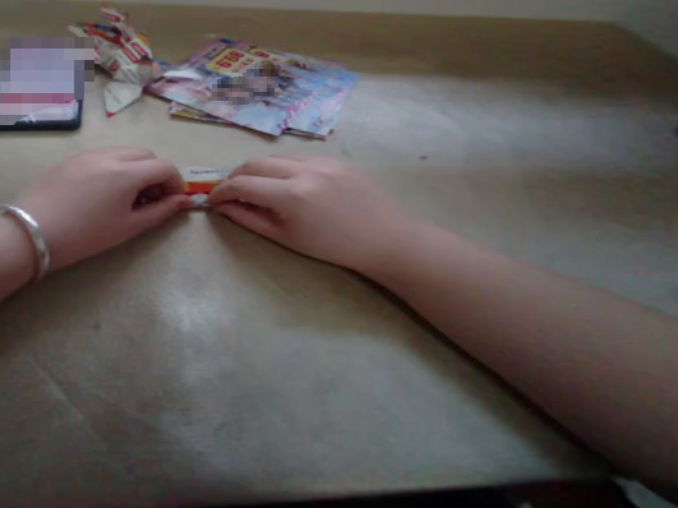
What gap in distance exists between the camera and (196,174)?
0.918 feet

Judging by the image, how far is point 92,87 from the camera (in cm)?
30.8

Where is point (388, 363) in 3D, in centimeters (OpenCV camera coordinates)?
(2.1, 7.6, 27.3)

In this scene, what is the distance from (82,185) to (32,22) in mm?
341

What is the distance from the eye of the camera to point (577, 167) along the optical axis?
42.8 cm

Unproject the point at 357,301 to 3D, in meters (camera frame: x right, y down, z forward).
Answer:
(0.008, 0.036, 0.285)

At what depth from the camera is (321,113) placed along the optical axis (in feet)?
1.21

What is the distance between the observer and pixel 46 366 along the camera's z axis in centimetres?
19.5

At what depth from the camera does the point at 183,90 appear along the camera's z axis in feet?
1.07

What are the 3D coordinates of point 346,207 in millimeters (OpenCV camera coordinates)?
(5, -33, 238)

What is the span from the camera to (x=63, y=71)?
29.6cm

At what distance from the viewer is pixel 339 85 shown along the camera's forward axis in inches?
15.67

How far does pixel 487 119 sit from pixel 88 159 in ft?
1.24

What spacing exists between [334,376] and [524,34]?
555 mm

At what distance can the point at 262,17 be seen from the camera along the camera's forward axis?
418mm

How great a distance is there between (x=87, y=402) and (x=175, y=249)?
11.6 centimetres

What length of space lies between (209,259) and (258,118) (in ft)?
0.58
